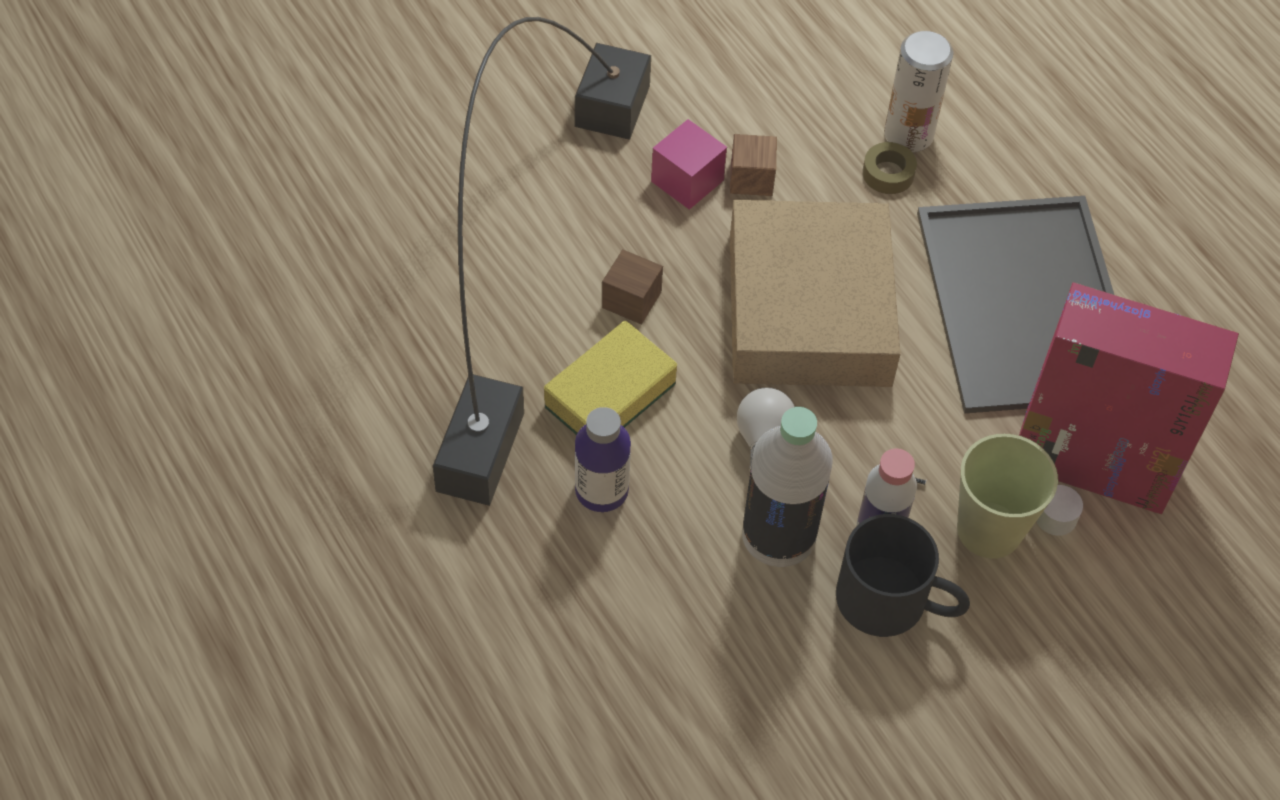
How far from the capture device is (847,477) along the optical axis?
72.83 inches

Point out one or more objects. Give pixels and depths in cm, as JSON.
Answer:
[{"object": "bottle", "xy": [889, 486], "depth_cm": 172.9}, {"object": "tray", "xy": [1007, 288], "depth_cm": 197.2}]

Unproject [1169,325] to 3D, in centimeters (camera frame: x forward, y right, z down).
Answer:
(169.2, 45.5, -6.4)

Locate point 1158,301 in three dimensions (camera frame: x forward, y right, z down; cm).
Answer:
(197.2, 52.0, -9.9)

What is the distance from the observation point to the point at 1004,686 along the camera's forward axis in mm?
1737

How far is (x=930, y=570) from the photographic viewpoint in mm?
1742

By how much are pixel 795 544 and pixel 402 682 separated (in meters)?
0.37

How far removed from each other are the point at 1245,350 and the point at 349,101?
0.95 meters

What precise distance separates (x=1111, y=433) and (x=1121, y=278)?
0.28 metres

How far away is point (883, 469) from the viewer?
171.8 cm

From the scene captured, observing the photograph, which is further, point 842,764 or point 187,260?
point 187,260

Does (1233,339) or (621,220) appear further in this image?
(621,220)

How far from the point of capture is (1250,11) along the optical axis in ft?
7.20

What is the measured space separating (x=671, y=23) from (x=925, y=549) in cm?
72.0

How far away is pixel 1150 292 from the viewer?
1978 millimetres

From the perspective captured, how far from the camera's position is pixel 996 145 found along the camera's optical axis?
6.815 ft

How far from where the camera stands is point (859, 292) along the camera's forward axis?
6.222 feet
